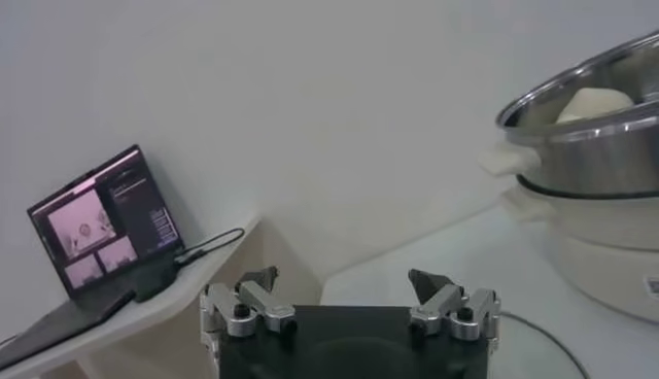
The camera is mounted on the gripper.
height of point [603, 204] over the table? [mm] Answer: 145
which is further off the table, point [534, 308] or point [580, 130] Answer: point [580, 130]
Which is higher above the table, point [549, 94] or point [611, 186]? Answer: point [549, 94]
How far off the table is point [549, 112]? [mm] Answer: 191
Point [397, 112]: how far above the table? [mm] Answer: 260
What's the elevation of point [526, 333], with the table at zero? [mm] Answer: 0
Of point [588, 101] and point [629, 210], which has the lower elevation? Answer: point [629, 210]
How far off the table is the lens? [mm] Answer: 329
